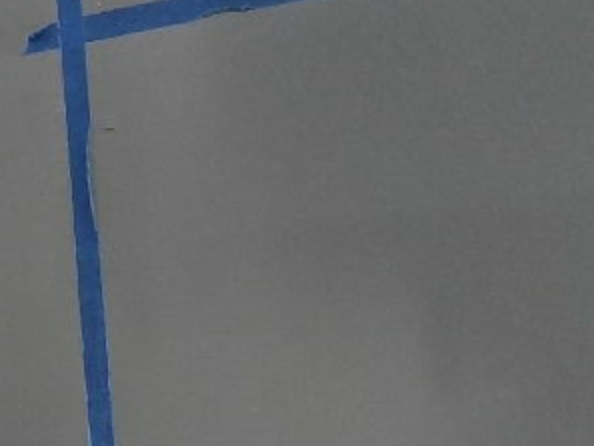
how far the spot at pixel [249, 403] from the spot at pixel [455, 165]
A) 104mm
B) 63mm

A

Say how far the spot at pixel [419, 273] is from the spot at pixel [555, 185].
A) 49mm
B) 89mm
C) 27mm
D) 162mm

A

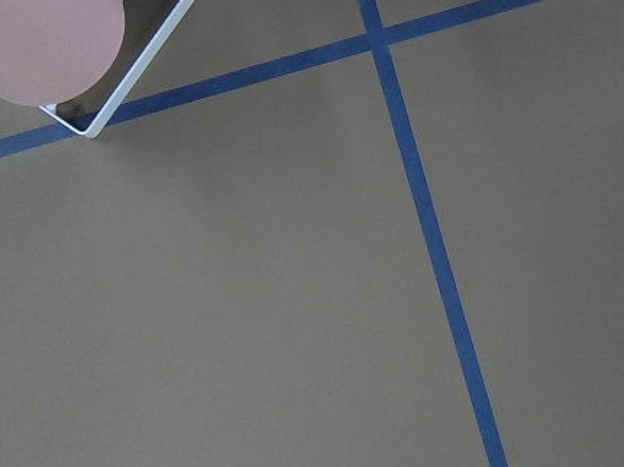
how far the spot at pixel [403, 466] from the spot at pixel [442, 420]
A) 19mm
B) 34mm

B

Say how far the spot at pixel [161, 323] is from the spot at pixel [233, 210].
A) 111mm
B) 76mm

B

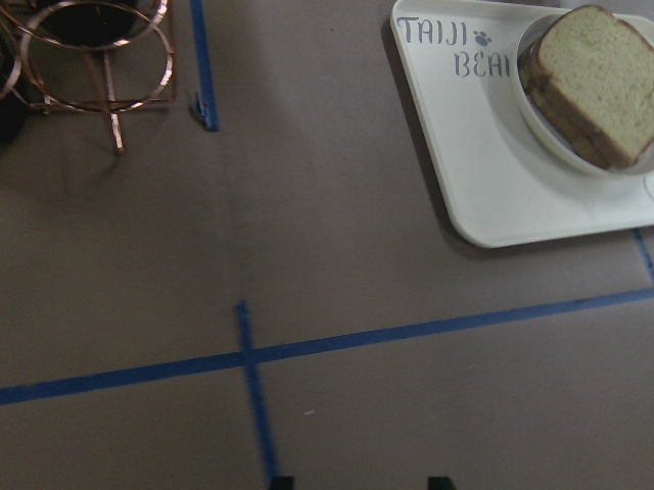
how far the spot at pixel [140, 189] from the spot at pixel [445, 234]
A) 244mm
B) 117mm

A

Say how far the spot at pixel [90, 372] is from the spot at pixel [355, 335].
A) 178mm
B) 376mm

A

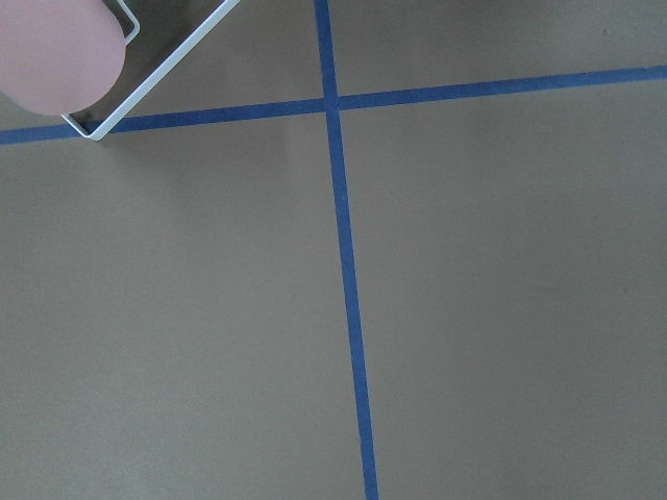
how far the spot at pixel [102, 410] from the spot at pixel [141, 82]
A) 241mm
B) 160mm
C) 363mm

A

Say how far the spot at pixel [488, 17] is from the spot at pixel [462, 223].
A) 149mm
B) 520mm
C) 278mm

A

